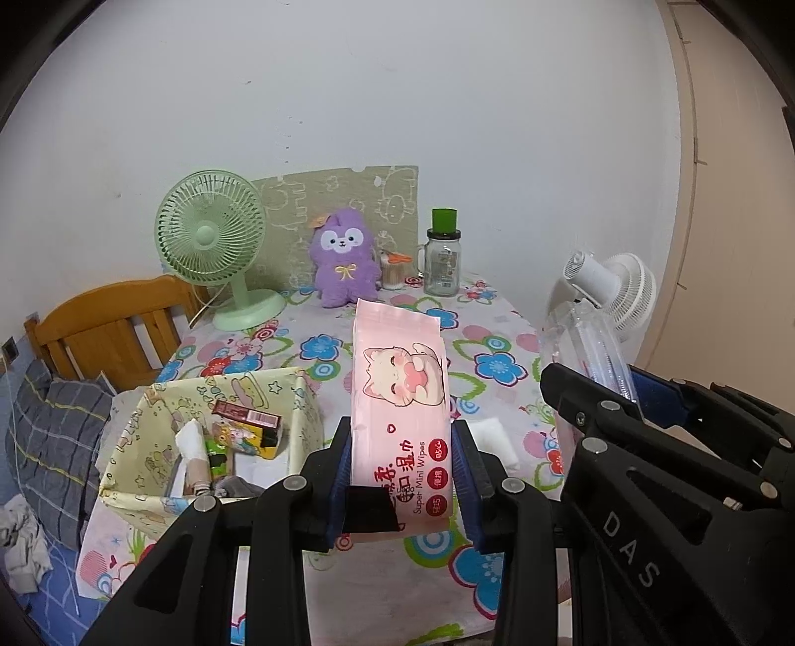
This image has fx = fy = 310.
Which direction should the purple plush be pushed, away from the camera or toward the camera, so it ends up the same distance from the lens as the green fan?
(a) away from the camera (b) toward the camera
b
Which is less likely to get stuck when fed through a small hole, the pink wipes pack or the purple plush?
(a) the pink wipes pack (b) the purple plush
a
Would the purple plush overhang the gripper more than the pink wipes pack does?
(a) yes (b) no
a
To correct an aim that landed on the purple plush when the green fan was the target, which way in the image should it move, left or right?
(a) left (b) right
a
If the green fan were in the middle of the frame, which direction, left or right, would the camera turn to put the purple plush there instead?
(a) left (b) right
b
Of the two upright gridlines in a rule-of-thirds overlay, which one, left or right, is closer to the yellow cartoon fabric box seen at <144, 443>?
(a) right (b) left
b
